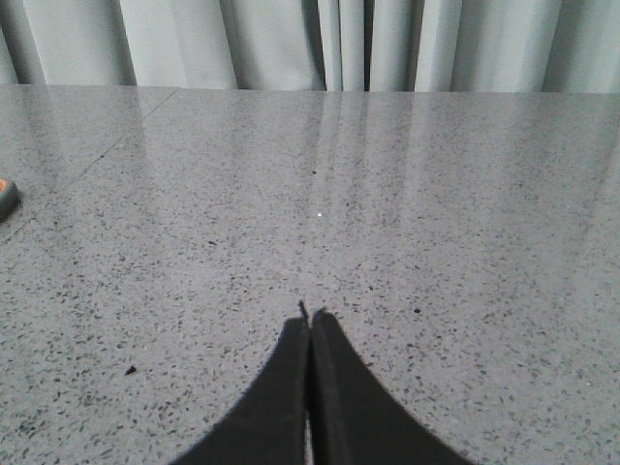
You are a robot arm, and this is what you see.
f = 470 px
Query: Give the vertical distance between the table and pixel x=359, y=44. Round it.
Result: 0.05 m
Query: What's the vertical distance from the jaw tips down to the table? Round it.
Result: 0.07 m
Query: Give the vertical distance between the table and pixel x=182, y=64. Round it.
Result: 0.03 m
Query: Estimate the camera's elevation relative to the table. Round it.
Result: 0.15 m
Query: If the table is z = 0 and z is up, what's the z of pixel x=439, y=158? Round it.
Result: 0.00 m
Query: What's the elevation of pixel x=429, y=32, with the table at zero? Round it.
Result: 0.07 m
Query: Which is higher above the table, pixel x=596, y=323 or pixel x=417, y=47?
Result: pixel x=417, y=47
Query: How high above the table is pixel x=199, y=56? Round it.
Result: 0.04 m
